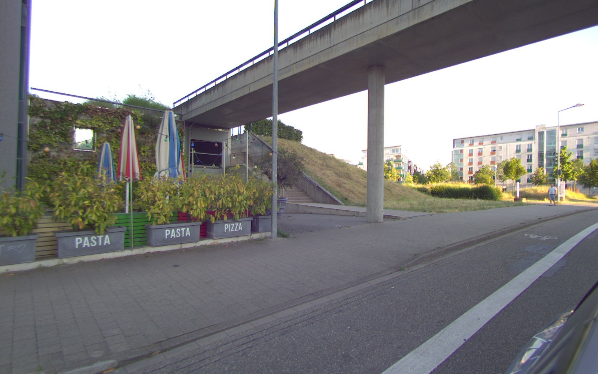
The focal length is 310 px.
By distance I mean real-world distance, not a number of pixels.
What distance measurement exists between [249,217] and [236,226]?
383mm

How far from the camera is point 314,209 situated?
1591 centimetres

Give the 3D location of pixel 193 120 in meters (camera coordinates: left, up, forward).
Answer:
(6.72, 4.05, 20.54)

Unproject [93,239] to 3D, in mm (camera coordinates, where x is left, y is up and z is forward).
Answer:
(3532, -946, 5426)

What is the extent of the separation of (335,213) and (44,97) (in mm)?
15707

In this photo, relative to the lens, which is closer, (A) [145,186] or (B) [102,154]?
(A) [145,186]

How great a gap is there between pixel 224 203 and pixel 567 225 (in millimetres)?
12799

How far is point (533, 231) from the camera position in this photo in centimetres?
999

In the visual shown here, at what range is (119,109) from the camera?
58.3ft

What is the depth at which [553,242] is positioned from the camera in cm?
811

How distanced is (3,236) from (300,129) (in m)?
27.0

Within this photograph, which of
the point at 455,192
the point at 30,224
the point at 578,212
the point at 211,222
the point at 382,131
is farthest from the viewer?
the point at 455,192

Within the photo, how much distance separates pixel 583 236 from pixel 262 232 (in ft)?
30.6

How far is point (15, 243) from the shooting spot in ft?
15.6

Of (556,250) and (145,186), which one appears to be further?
(556,250)

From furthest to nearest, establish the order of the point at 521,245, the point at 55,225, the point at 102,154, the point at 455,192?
the point at 455,192 → the point at 102,154 → the point at 521,245 → the point at 55,225

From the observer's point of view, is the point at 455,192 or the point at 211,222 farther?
the point at 455,192

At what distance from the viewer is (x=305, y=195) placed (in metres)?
20.4

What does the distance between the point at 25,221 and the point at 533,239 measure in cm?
1148

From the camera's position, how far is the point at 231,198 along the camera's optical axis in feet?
23.5

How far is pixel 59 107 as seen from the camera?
635 inches

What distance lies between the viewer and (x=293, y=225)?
33.6 feet

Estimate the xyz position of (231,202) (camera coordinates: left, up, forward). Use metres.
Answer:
(1.43, -0.41, 6.93)
